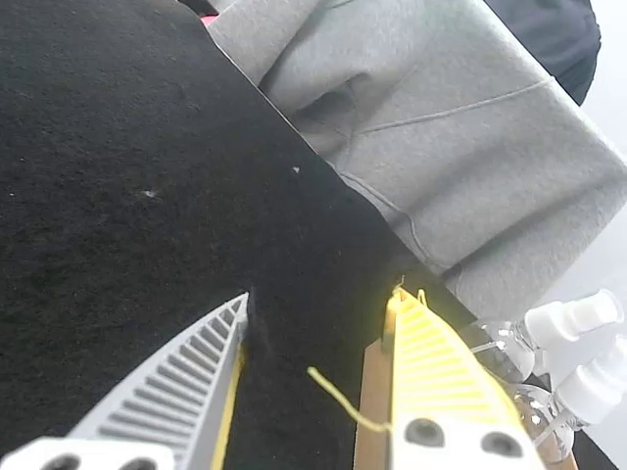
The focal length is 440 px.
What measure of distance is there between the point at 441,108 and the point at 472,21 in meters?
0.102

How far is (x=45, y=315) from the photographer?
192 mm

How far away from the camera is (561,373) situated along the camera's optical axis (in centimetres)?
24.1

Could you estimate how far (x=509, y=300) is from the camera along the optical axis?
0.601m

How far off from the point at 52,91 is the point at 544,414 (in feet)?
1.077

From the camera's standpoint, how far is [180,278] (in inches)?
9.85

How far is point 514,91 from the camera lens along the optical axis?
1.635 ft

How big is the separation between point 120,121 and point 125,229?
0.287 feet

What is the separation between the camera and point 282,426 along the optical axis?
237mm

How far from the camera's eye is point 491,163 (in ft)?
1.834

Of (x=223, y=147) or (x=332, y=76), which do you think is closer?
(x=223, y=147)

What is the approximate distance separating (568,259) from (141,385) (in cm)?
60.8

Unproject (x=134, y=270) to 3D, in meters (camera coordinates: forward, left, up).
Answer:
(0.234, 0.088, -0.021)

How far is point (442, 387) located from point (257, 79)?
0.582 m

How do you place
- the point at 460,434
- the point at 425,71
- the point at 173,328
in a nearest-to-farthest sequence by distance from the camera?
the point at 460,434
the point at 173,328
the point at 425,71

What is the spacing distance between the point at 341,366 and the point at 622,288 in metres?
1.269

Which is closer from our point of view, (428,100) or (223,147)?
(223,147)

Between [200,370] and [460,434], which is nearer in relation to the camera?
[460,434]

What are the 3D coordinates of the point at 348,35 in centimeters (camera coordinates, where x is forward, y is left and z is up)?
(55.3, -5.7, 24.2)

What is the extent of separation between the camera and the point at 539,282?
0.584 meters

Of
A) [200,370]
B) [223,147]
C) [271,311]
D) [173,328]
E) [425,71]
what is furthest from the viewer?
[425,71]

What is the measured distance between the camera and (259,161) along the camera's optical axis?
1.225ft

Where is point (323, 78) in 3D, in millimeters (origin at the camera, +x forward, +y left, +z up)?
(584, -28, 200)
